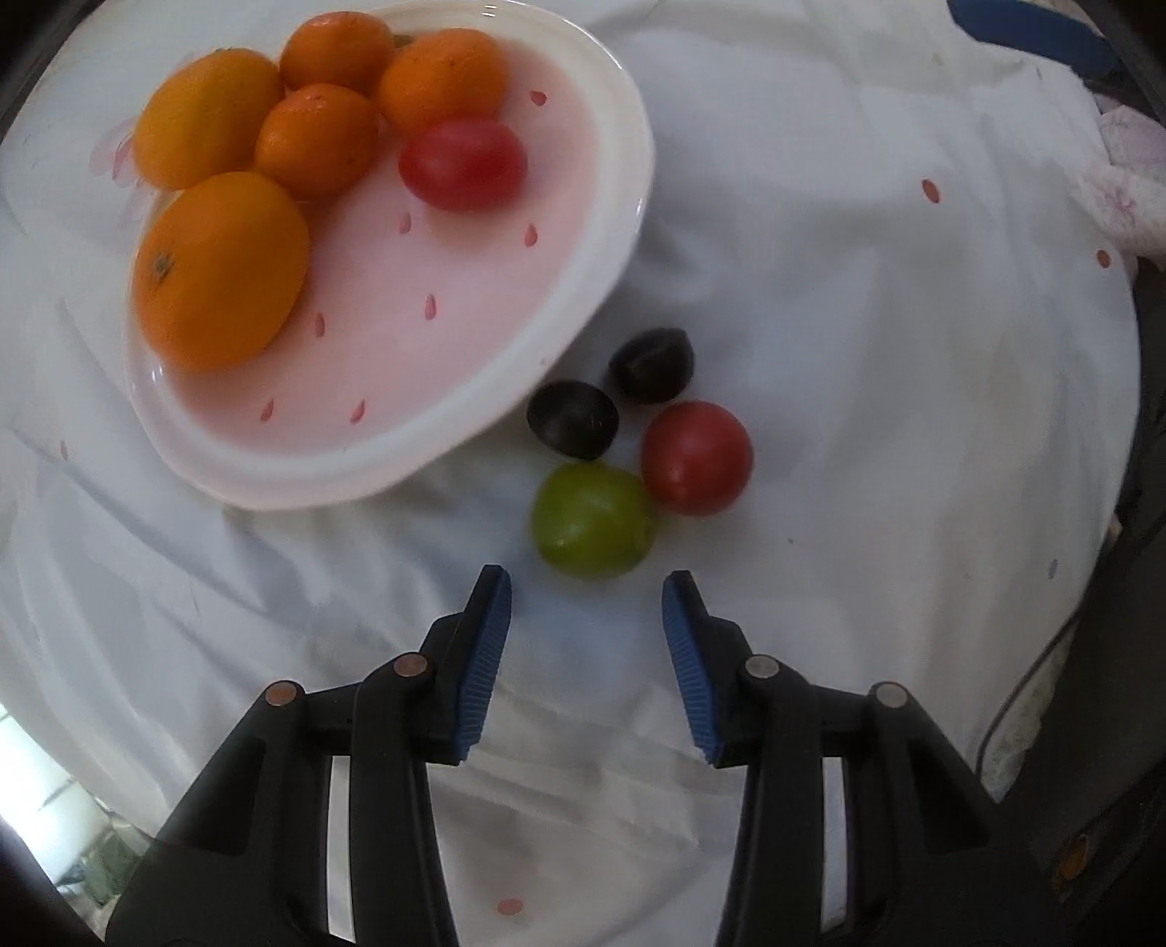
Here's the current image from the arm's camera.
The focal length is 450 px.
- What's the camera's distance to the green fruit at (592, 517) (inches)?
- 4.2 in
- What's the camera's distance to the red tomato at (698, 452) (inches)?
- 4.3 in
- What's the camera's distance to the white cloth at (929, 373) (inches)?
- 4.8 in
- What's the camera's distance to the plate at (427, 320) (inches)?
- 4.8 in
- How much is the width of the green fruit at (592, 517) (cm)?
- 3.1 cm
